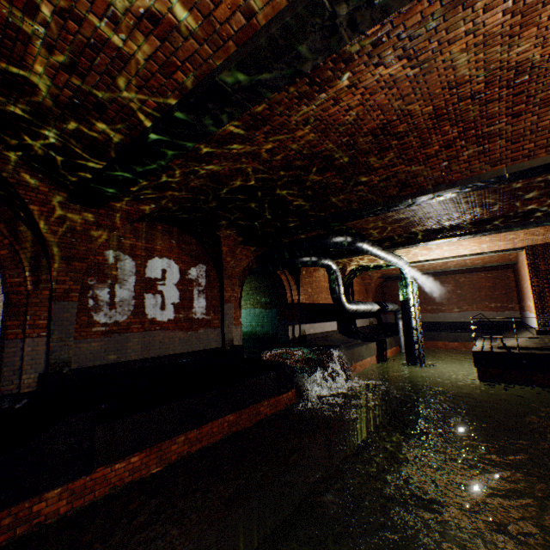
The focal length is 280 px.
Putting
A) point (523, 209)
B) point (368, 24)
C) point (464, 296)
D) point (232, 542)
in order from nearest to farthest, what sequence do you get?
point (368, 24)
point (232, 542)
point (523, 209)
point (464, 296)

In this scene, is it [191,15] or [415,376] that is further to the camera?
[415,376]

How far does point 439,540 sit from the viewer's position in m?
8.55

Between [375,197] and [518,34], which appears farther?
[375,197]

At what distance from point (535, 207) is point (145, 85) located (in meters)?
10.4

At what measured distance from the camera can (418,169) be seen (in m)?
5.62

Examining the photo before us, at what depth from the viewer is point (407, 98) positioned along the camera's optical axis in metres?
3.92

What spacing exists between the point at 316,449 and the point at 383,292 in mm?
18164

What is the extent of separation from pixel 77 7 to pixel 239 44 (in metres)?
1.51

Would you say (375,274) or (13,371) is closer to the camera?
(13,371)

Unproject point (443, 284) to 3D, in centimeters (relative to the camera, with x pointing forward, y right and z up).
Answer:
(2294, 1401, -75)

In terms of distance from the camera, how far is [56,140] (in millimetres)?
4285

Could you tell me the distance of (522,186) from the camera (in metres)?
6.96

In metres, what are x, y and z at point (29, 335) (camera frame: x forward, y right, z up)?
(5.85, -5.22, -1.29)

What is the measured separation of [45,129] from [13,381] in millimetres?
5053

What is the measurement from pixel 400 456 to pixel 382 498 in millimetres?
3306

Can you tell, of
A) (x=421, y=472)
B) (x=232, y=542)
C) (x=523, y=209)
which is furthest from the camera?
(x=421, y=472)

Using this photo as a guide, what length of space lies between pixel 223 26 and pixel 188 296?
7609 millimetres

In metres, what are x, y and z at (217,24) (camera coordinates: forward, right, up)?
(2.58, -0.54, 2.35)

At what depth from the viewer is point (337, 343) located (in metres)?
14.7

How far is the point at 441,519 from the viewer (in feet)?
30.3

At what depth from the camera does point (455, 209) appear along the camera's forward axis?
843 cm

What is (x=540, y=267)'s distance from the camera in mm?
12078
